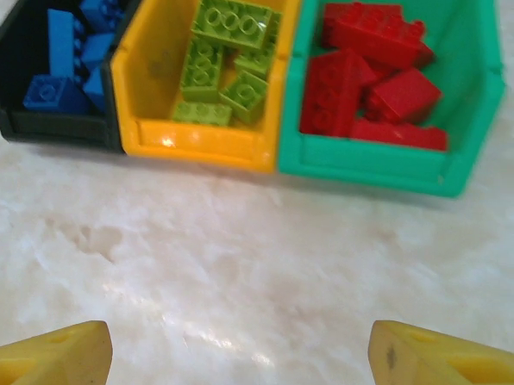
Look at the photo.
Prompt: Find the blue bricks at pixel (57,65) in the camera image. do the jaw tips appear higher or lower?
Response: lower

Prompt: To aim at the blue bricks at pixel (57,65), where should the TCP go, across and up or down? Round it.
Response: left 6 inches, then up 2 inches

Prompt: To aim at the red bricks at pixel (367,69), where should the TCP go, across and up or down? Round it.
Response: right 4 inches, then up 2 inches

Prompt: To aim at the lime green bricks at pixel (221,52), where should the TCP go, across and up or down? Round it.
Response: left 1 inch, then up 3 inches

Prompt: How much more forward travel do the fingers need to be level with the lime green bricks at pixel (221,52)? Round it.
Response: 10 inches

